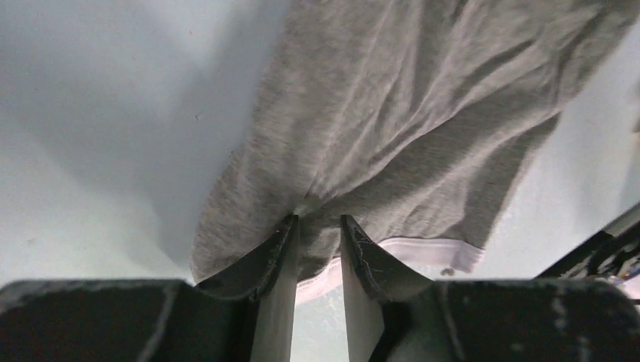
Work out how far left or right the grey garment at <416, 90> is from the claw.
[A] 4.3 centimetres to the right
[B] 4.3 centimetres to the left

[A]

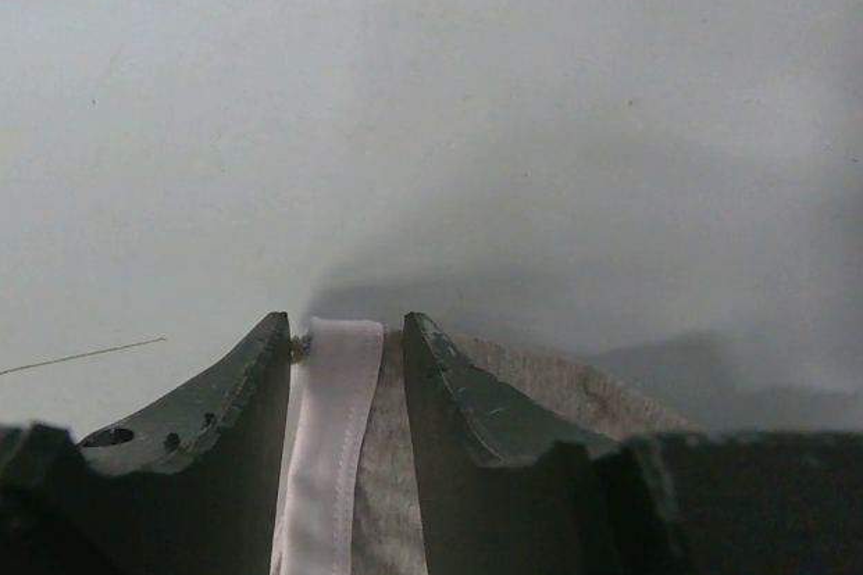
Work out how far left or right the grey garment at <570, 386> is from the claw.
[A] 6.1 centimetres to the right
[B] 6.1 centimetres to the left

[A]

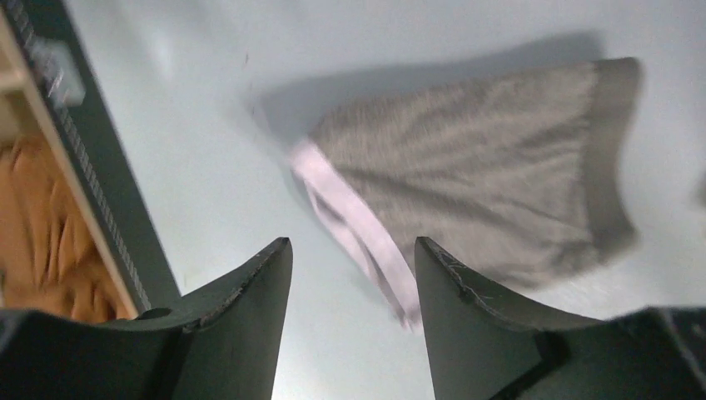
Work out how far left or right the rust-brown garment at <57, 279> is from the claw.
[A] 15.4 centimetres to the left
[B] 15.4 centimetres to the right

[A]

